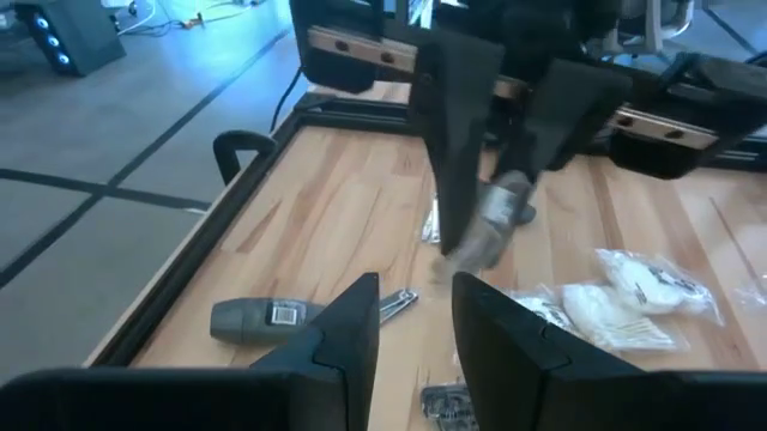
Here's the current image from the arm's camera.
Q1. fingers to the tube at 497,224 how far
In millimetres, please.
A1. 39 millimeters

